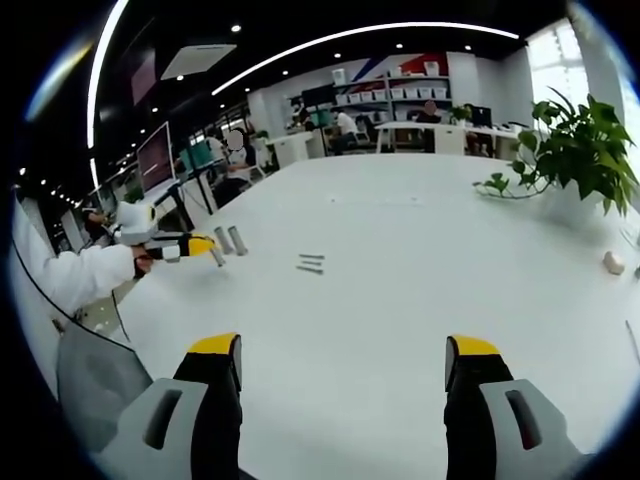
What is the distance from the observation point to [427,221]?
41.7 centimetres

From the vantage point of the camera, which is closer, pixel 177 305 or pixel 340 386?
pixel 340 386

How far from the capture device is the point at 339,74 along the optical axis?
13.606ft

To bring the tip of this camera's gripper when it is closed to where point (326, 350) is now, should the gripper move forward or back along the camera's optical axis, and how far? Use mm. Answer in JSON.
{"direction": "forward", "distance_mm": 104}

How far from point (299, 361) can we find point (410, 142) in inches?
197.24

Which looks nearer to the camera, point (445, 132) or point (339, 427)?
point (339, 427)

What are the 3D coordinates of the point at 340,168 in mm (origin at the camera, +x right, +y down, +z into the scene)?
(29, -330, 874)

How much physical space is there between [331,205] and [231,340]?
18.71 inches

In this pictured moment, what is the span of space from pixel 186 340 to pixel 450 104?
18.207 feet

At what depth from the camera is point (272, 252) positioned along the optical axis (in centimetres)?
42.4

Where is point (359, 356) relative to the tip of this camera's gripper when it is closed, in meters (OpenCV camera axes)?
(0.025, 0.064, 0.091)

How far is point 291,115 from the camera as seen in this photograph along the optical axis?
16.559 feet

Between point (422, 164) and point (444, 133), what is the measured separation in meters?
2.091

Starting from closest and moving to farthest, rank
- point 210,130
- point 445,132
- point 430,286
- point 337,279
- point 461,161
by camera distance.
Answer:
point 430,286 < point 337,279 < point 461,161 < point 445,132 < point 210,130

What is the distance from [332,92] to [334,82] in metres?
1.842

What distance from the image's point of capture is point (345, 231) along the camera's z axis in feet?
1.444

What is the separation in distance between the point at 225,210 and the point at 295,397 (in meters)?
0.717

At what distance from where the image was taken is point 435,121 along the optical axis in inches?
114.18

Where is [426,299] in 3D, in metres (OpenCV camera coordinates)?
(0.125, 0.073, 0.261)

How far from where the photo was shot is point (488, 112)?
2240 millimetres

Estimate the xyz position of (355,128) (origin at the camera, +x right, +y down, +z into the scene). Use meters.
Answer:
(0.447, -2.406, 3.897)

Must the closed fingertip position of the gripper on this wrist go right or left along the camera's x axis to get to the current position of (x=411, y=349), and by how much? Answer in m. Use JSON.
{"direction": "right", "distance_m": 0.084}

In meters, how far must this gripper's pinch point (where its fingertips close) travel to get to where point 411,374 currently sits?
0.123

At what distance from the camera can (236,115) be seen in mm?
4857

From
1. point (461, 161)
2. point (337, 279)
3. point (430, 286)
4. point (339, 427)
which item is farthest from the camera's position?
point (461, 161)

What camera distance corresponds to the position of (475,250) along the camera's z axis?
314mm
